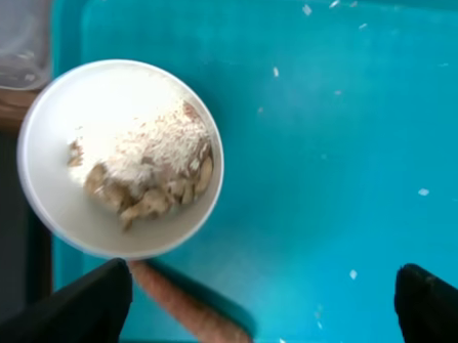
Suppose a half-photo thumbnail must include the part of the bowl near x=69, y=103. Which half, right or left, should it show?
left

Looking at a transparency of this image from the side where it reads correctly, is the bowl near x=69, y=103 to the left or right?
left

